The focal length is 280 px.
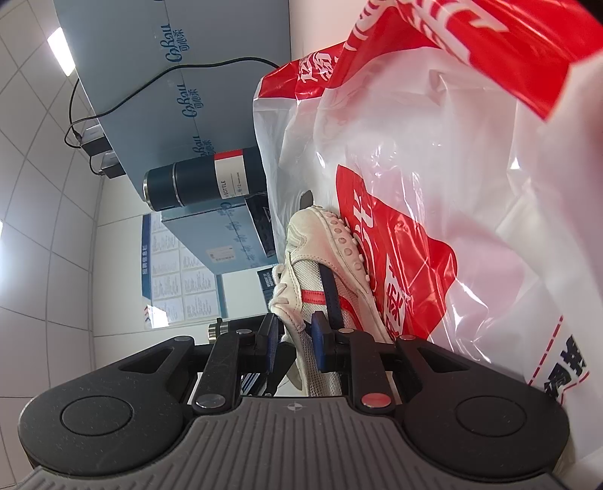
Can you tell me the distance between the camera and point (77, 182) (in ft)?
7.498

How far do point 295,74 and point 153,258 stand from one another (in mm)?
2662

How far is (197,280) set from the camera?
8.001ft

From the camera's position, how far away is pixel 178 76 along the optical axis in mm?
289

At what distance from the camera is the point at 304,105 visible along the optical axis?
0.668 ft

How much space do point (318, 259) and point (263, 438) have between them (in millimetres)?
167

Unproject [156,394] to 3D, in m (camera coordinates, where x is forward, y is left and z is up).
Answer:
(0.054, 0.032, -0.033)

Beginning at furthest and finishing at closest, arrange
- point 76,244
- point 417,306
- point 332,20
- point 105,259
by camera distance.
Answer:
1. point 105,259
2. point 76,244
3. point 332,20
4. point 417,306

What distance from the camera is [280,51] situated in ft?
0.958

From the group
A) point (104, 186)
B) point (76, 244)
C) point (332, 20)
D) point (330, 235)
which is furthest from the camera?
point (104, 186)

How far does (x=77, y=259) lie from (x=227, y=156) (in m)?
2.743

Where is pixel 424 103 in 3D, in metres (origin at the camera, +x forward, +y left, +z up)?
(0.074, -0.043, 0.048)

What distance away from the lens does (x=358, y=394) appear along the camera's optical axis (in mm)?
58

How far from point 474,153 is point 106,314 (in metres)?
2.970

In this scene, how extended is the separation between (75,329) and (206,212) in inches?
95.65

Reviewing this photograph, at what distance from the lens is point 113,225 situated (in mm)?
2647

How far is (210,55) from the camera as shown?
27.6cm

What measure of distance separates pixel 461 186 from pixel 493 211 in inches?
0.58

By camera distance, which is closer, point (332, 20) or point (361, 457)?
point (361, 457)

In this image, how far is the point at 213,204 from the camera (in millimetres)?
552

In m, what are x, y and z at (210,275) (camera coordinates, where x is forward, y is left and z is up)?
(2.461, 0.730, -0.214)

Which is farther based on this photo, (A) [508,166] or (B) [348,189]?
(B) [348,189]

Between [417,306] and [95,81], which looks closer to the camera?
[417,306]
